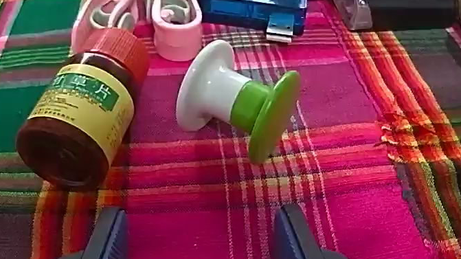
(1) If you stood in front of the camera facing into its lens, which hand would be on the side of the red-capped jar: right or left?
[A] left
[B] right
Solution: [B] right
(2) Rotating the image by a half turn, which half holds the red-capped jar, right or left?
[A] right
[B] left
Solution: [A] right
